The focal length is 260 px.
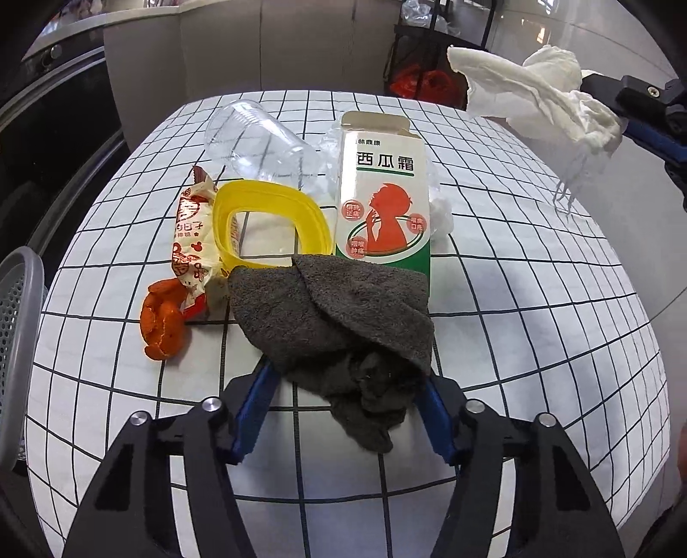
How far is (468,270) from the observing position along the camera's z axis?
175 millimetres

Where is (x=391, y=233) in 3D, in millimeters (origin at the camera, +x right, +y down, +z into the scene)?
(23, -27, 126)

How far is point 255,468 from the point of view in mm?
97

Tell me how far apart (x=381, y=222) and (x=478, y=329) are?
0.092 meters

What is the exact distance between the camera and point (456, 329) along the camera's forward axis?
0.148m

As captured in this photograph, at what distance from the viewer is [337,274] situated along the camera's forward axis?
0.353 ft

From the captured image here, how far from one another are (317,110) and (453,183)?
8.99 inches

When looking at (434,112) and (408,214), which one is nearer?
(408,214)

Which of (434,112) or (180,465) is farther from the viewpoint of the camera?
(434,112)

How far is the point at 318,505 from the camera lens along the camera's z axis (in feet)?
0.295

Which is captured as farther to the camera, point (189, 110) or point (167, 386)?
point (189, 110)

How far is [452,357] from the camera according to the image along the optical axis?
0.137 metres

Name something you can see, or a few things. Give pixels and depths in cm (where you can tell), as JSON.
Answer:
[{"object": "snack wrapper", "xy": [193, 240], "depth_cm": 13.0}, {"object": "desk", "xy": [536, 300], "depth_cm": 16.8}, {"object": "yellow ring", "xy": [275, 223]}, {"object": "carton", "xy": [384, 193], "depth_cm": 12.7}, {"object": "orange peel", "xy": [160, 322], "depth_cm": 11.1}, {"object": "grey rag", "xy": [343, 317], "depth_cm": 9.9}]

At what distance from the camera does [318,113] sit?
0.313 meters

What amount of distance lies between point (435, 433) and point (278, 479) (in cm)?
7.5

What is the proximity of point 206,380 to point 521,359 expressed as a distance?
7.43 inches

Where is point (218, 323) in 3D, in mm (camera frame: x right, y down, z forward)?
(-72, 21, 137)

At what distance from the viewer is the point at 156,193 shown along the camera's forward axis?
0.198 metres
